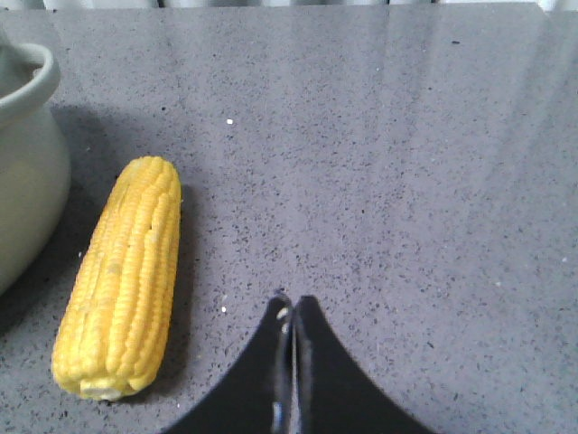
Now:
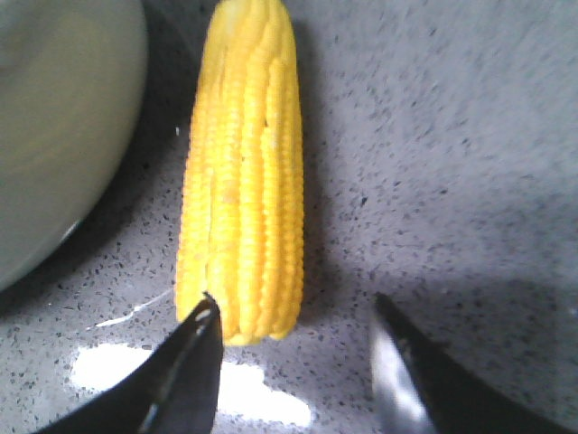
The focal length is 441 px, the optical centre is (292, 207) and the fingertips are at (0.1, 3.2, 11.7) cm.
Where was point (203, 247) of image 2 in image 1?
[86, 303]
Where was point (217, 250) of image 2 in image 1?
[97, 304]
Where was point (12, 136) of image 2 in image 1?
out of view
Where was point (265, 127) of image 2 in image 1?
[150, 230]
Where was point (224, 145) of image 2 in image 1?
[116, 238]
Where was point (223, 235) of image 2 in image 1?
[104, 294]
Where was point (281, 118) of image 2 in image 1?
[163, 227]
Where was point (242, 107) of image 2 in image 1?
[134, 216]
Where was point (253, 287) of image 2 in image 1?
[122, 329]
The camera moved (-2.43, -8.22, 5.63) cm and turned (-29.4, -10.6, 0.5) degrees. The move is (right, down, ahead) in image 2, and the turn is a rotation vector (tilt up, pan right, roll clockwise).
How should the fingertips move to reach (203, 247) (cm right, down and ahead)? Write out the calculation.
In image 1: (86, 303)
Lens distortion: small
With the camera's turn undone = (86, 303) rotated by (29.4, 10.6, -0.5) degrees = (176, 73)
Shift in y = 73 - 247 = -174 px
Pixels from centre = 73 - 207 = -134 px
Depth = (focal length × move down - pixels from centre × move ahead) / shift = (441 × (-8.22) - (-134) × 5.63) / (-174) = (-3625.02 - (-754.42)) / (-174) = -2870.6 / (-174) = 16.5 cm
Right of the camera = (x - centre x) × depth / focal length = (203 - 292) × 16.5 / 441 = -3.3 cm
Down from the camera = (y - centre y) × depth / focal length = (247 - 207) × 16.5 / 441 = 1.5 cm
From the fingertips = (right, down, depth) - fingertips = (-3.3, 1.5, 16.5) - (0.1, 3.2, 11.7) = (-3.4, -1.7, 4.8) cm
Between the fingers? no
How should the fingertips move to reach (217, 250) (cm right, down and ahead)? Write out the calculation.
In image 1: (97, 304)
Lens distortion: small
With the camera's turn undone = (97, 304) rotated by (29.4, 10.6, -0.5) degrees = (187, 74)
Shift in y = 74 - 250 = -176 px
Pixels from centre = 74 - 207 = -133 px
Depth = (focal length × move down - pixels from centre × move ahead) / shift = (441 × (-8.22) - (-133) × 5.63) / (-176) = (-3625.02 - (-748.79)) / (-176) = -2876.23 / (-176) = 16.3 cm
Right of the camera = (x - centre x) × depth / focal length = (217 - 292) × 16.3 / 441 = -2.8 cm
Down from the camera = (y - centre y) × depth / focal length = (250 - 207) × 16.3 / 441 = 1.6 cm
From the fingertips = (right, down, depth) - fingertips = (-2.8, 1.6, 16.3) - (0.1, 3.2, 11.7) = (-2.9, -1.6, 4.6) cm
Between the fingers? no
